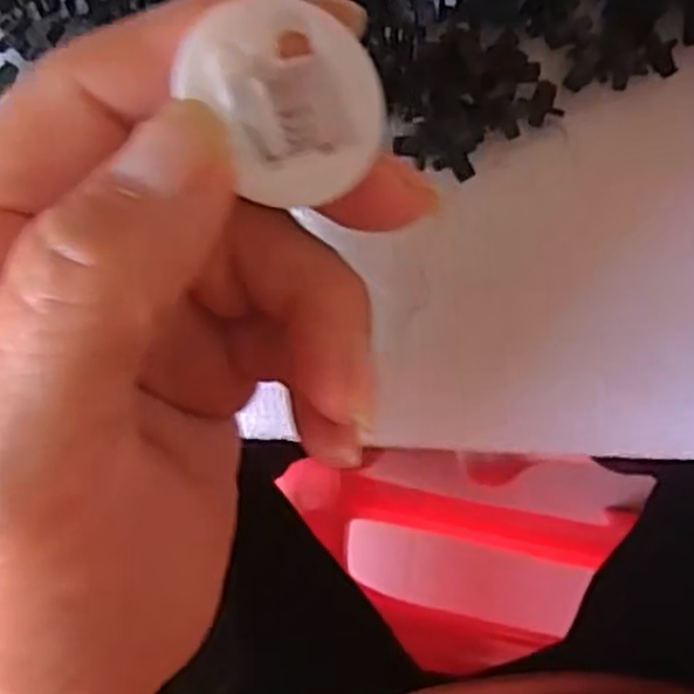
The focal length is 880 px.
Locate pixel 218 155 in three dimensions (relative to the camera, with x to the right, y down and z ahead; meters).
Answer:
(-0.018, -0.027, 0.125)

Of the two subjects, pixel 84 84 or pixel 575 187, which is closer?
pixel 84 84

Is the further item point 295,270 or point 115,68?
point 295,270

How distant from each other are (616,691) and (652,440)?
0.155 m

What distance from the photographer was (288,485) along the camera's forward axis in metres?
0.788

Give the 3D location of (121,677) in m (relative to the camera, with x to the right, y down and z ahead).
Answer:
(-0.039, 0.057, 0.153)

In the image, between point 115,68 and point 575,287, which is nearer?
point 115,68

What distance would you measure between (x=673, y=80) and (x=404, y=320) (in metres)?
0.084

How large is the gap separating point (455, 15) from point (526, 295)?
0.068 meters

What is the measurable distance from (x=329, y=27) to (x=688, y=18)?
0.348 feet

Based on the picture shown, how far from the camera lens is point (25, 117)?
13.5cm

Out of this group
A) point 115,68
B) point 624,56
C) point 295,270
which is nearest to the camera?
point 115,68

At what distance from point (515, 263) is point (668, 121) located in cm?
4.8

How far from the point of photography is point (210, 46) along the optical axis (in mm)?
131

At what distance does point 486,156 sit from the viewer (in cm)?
21.0

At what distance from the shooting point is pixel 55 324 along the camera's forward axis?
113 mm

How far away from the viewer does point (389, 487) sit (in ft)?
2.778

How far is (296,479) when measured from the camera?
794 mm

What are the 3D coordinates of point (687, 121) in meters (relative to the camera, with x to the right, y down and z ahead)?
(0.079, -0.053, 0.206)

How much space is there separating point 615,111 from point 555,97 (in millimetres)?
14

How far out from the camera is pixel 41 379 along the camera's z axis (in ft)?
0.373

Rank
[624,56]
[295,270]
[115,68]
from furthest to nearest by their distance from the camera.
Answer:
1. [624,56]
2. [295,270]
3. [115,68]

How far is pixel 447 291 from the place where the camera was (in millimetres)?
210
